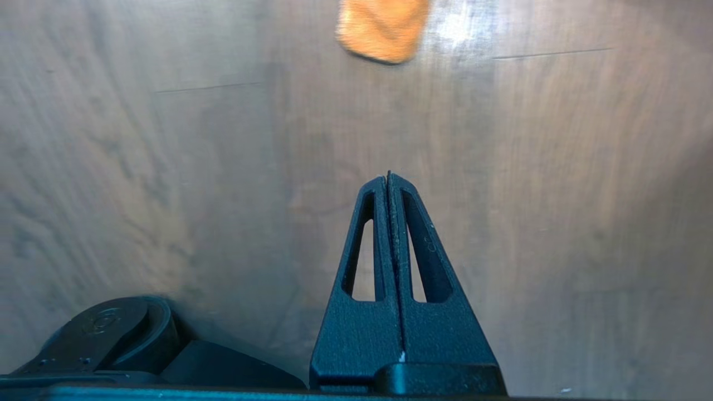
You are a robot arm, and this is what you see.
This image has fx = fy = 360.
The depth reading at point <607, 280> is 46.2 cm.
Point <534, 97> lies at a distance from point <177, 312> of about 53.2 cm.
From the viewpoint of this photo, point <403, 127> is 40.2 cm away.
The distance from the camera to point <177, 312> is 50.7 cm.
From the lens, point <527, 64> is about 37.3 cm away.
